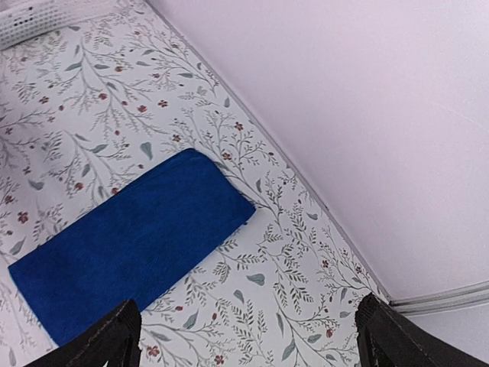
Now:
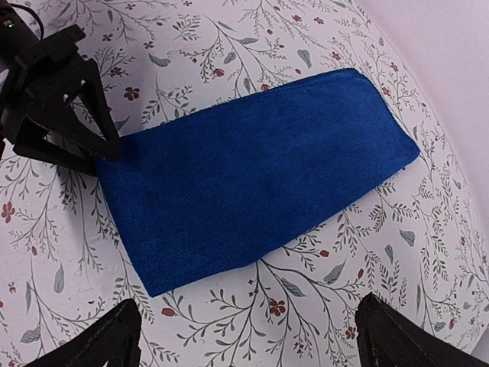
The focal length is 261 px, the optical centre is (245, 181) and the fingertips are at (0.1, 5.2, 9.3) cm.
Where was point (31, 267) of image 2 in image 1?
out of view
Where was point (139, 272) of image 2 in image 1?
[57, 343]
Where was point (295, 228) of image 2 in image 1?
[148, 297]
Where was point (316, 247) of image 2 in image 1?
[171, 305]
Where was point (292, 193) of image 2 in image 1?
[142, 273]
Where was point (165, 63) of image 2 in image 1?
[40, 186]
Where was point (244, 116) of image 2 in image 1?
[99, 223]
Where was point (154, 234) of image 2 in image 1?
[59, 317]
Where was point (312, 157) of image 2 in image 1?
[153, 242]
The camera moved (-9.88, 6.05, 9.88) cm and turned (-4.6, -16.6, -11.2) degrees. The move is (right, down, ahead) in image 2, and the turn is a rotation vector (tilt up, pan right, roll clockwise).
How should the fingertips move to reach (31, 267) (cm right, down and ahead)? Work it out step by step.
Same point in image 1: out of view, so can't triangulate
Depth ≈ 16.5 cm
Right of the camera ≈ -18.6 cm
Down from the camera ≈ 7.4 cm
Offset = (right, down, depth) - fingertips = (-18.6, 7.4, 16.5) - (0.1, 5.2, 9.3) = (-18.7, 2.2, 7.2) cm
Is that point where the fingertips would close? no
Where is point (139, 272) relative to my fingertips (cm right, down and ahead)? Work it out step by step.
Same point in image 1: (57, 343)
Lens distortion: too large to triangulate
Depth ≈ 18.7 cm
Right of the camera ≈ -8.5 cm
Down from the camera ≈ 7.2 cm
Offset = (right, down, depth) - fingertips = (-8.5, 7.2, 18.7) - (0.1, 5.2, 9.3) = (-8.6, 2.0, 9.4) cm
Is that point where the fingertips would close? no
